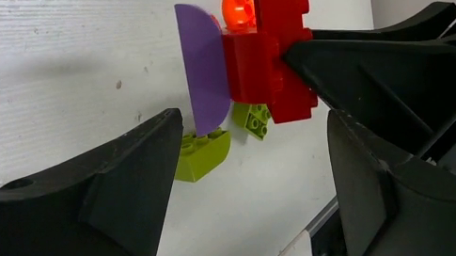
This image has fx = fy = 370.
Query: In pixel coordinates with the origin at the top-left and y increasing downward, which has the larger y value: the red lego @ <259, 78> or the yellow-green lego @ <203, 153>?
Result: the yellow-green lego
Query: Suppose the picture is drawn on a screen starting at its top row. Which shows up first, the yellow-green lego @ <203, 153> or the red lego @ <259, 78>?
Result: the red lego
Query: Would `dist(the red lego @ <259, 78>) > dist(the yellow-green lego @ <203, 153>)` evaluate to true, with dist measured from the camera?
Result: no
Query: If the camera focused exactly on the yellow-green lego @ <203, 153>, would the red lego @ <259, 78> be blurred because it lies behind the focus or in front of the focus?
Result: in front of the focus
